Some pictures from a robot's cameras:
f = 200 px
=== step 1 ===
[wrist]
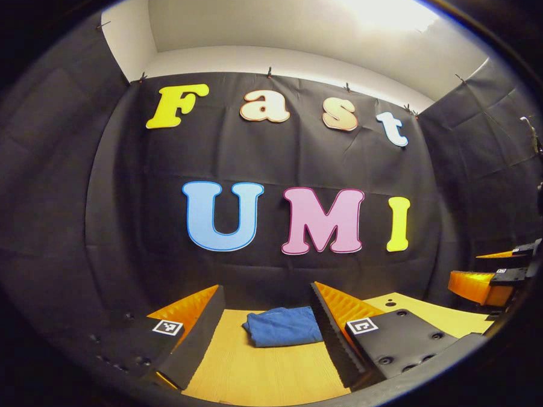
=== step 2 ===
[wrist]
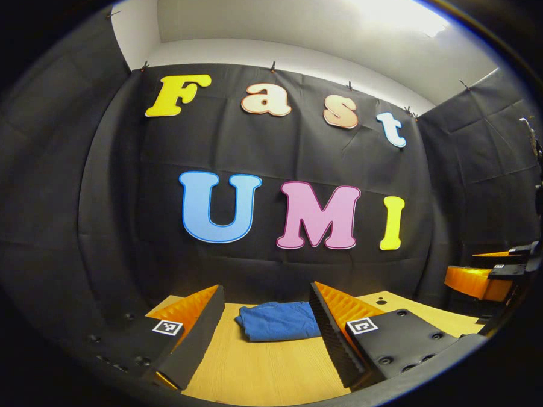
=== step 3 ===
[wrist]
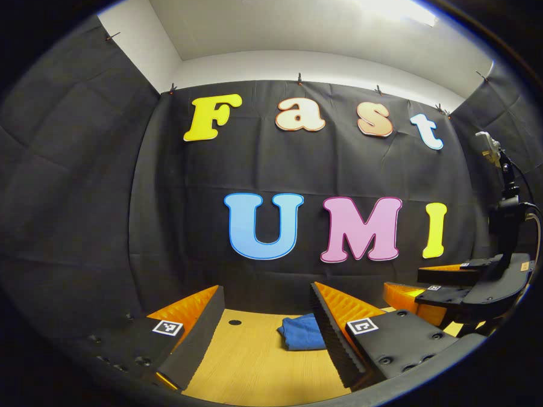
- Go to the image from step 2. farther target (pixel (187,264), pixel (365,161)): Pixel (365,161).
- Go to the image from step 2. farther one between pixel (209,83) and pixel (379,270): Pixel (379,270).
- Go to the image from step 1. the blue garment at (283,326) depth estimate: 0.487 m.
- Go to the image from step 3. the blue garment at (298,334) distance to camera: 0.484 m.
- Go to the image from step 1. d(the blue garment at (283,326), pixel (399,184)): 0.825 m.
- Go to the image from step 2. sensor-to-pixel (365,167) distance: 0.767 m.
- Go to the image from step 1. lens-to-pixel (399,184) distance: 0.763 m.
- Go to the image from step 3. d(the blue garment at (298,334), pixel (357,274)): 0.370 m.
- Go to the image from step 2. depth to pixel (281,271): 0.703 m.
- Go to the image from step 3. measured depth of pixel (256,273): 0.713 m.
